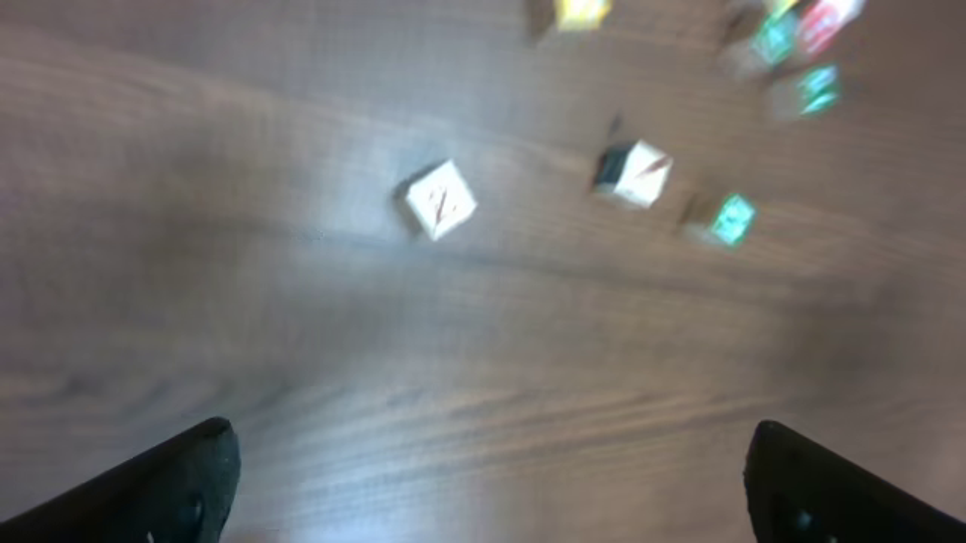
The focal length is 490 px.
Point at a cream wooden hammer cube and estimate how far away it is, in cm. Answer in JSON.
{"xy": [441, 201], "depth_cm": 27.2}
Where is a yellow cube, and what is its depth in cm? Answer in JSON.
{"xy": [575, 23], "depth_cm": 29.4}
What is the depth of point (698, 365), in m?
0.392
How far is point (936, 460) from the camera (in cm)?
52.8
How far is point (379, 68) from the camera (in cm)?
28.2
